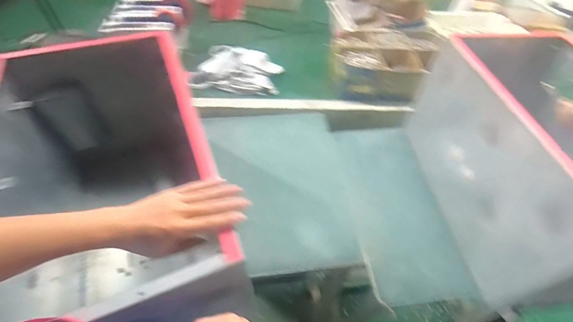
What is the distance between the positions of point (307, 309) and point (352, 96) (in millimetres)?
979

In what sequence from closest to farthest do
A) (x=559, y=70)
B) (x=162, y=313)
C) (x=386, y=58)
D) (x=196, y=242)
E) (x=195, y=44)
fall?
1. (x=162, y=313)
2. (x=196, y=242)
3. (x=559, y=70)
4. (x=386, y=58)
5. (x=195, y=44)

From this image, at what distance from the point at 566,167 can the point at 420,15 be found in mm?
907

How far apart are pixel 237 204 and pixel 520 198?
47.3 cm

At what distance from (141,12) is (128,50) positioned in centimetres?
62.5

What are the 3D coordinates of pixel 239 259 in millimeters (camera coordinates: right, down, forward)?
(-51, 108, 314)

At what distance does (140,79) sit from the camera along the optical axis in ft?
2.18

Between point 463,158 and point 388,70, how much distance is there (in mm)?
391

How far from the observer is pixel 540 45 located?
0.71 meters

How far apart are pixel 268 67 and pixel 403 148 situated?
0.57 m

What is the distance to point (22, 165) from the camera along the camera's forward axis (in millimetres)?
534

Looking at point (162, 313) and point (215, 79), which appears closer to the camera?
point (162, 313)

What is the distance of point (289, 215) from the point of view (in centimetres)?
86.8

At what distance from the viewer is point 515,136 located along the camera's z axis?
1.590 ft

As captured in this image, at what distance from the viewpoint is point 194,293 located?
324mm

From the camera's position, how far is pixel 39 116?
576mm

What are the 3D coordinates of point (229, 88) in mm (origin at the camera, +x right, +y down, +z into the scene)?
(-189, -244, 976)

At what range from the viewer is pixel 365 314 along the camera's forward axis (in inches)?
45.71

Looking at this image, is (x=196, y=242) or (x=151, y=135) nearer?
(x=196, y=242)

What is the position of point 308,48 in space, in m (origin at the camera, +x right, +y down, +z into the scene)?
(0.099, -0.508, 1.300)

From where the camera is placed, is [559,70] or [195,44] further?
[195,44]

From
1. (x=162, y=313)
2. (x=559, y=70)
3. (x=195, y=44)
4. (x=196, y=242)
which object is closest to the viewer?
(x=162, y=313)

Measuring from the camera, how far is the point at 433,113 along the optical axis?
0.72m
